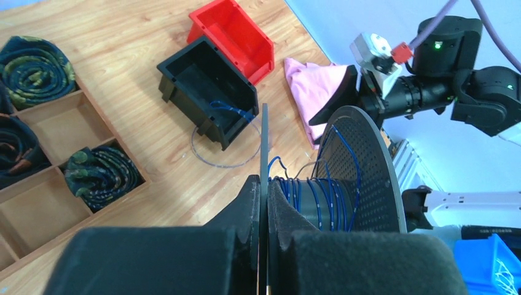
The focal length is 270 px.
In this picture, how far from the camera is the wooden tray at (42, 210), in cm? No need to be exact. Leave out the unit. 37
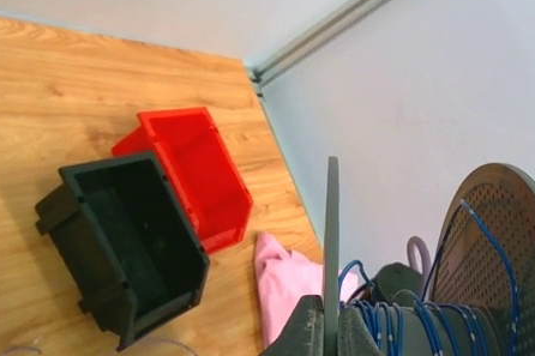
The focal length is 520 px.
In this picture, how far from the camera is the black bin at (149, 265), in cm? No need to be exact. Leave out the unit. 61
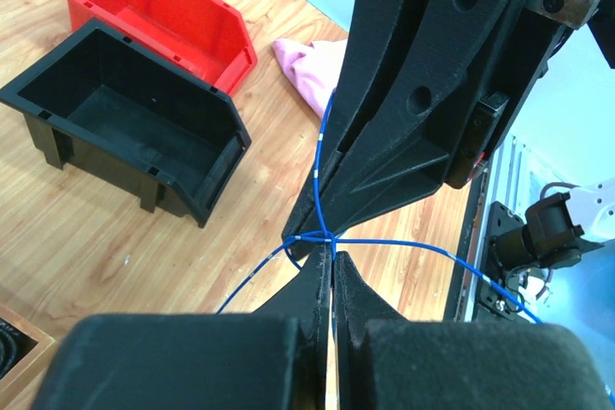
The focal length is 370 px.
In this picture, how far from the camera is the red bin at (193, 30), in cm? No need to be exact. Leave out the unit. 46
